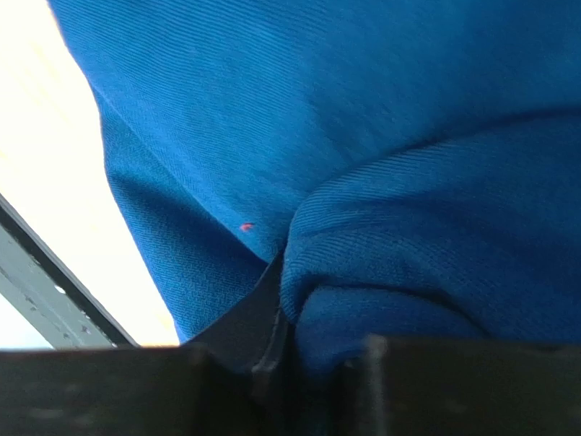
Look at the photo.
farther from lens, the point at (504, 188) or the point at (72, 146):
the point at (72, 146)
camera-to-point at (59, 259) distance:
0.338 m
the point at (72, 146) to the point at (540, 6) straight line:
0.201 m
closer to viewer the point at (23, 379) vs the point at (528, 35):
the point at (23, 379)
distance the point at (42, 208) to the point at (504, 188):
0.269 m
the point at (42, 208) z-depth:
0.282 m
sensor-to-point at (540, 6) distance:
0.090 m
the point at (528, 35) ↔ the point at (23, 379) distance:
0.103 m
